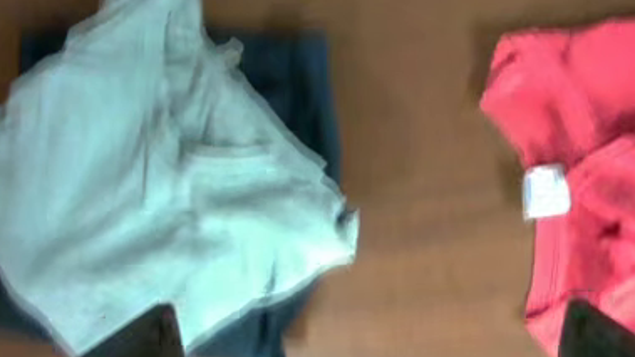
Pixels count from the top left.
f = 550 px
In this image, the depth of the point at [423, 180] is roughly 42.2 cm.
As the crow flies, the point at [423, 180] to the point at [257, 272] is 14.6 cm.
The depth of the point at [257, 272] is 36.5 cm.
From the viewpoint of this photo, the point at [297, 64] is 40.3 cm away.
Looking through the camera, the point at [237, 25] is about 45.8 cm away.
